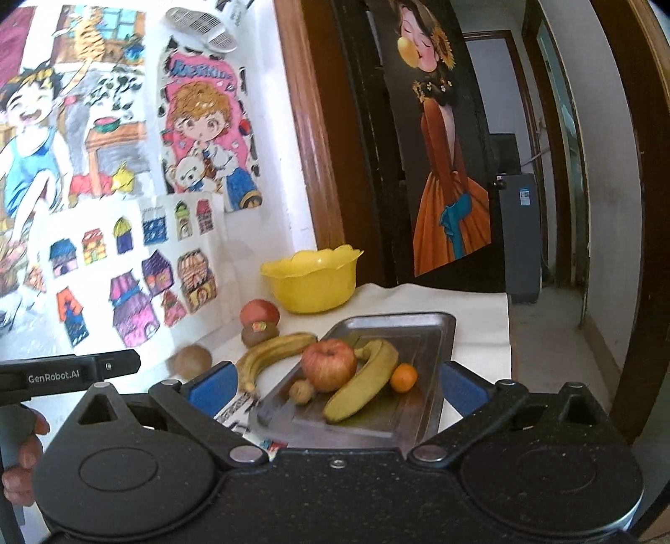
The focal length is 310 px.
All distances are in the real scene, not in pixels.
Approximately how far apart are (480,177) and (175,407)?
1455 millimetres

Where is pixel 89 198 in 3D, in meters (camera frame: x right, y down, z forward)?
(-0.361, -0.130, 0.335)

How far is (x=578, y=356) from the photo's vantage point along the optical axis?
1198 millimetres

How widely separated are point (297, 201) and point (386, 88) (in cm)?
51.7

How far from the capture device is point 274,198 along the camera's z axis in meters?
0.728

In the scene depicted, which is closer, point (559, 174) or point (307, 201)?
point (307, 201)

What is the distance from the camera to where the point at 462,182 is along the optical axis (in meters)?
1.151

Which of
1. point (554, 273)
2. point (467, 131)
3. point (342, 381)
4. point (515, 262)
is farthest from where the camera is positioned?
point (554, 273)

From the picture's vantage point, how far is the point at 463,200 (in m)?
1.164

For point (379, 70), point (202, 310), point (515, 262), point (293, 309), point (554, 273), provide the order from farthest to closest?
1. point (554, 273)
2. point (515, 262)
3. point (379, 70)
4. point (293, 309)
5. point (202, 310)

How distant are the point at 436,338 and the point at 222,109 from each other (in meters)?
0.611

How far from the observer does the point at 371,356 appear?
1.247 ft

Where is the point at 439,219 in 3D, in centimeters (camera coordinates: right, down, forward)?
(36.5, -24.7, 107.4)

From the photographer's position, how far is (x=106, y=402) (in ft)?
0.224

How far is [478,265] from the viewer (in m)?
1.290

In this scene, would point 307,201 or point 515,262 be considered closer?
point 307,201

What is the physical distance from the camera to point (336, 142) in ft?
2.319

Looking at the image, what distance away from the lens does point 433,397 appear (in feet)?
1.018

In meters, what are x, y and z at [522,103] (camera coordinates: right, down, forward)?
(1.409, -1.408, 1.778)

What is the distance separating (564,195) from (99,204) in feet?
8.352

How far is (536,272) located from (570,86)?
3.931ft

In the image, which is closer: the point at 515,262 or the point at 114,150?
the point at 114,150

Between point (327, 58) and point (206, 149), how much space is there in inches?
17.17
